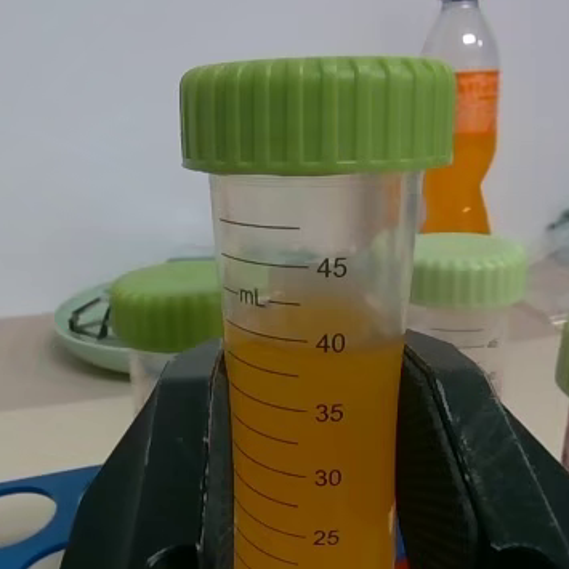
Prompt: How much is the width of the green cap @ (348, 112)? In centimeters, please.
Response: Around 1.2 centimeters.

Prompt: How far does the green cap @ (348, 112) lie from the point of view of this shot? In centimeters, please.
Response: Around 6.9 centimeters.

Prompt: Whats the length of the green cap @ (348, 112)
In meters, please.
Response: Around 0.033 meters.

